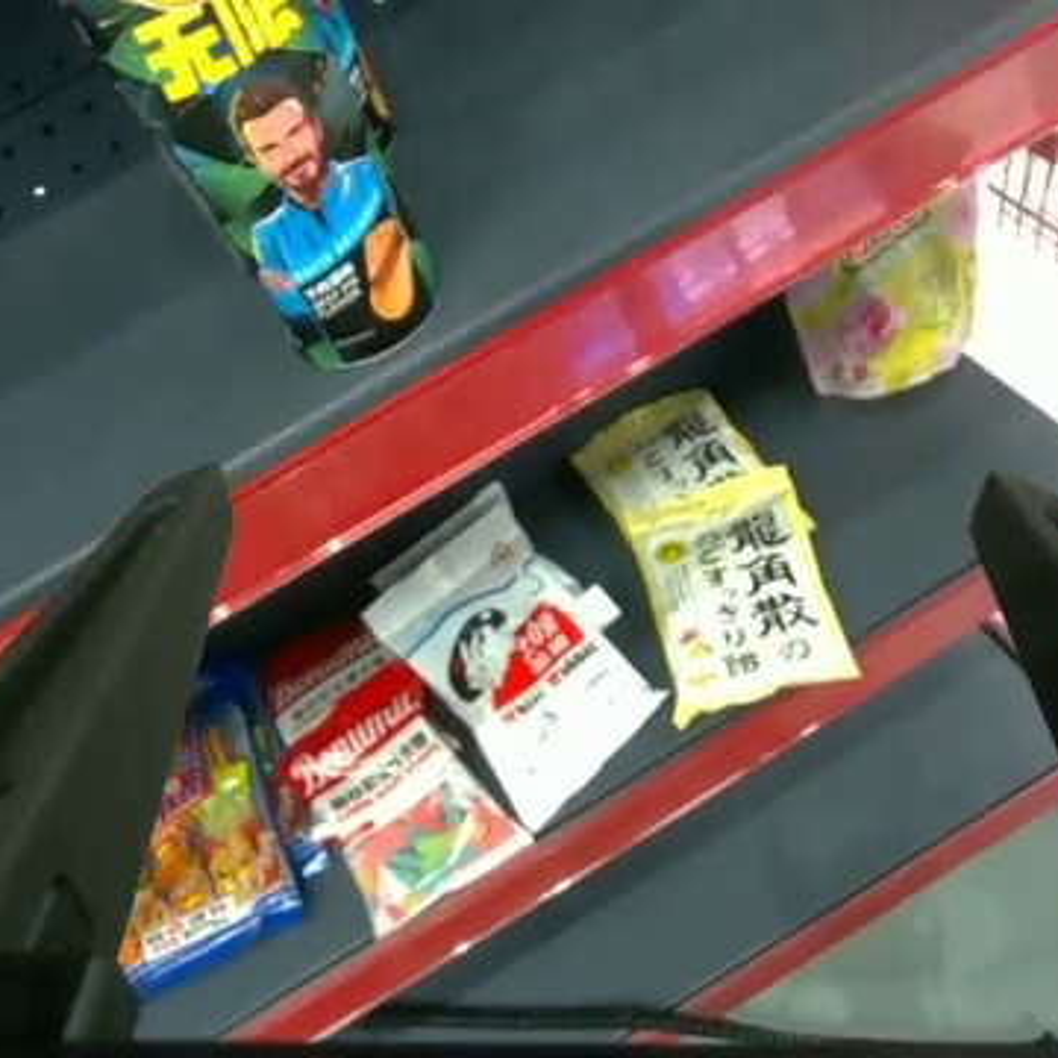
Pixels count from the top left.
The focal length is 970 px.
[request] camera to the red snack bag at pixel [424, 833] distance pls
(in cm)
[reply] 69.9cm
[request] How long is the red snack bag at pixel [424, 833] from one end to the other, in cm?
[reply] 16.5cm
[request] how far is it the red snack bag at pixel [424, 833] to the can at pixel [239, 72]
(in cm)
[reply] 53.7cm
